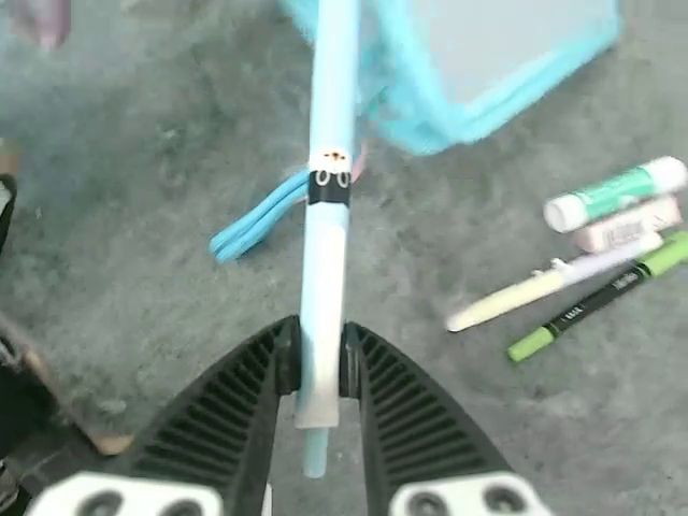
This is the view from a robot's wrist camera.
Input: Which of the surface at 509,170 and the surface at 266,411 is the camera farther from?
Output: the surface at 509,170
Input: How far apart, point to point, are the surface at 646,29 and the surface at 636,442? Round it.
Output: 25cm
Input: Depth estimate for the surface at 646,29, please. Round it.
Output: 29cm
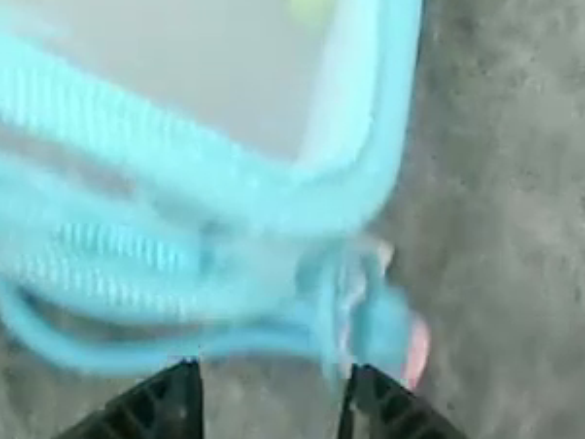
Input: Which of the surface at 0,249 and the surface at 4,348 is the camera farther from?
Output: the surface at 4,348
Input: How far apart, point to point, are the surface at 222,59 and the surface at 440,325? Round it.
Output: 9cm
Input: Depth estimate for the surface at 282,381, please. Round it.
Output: 20cm
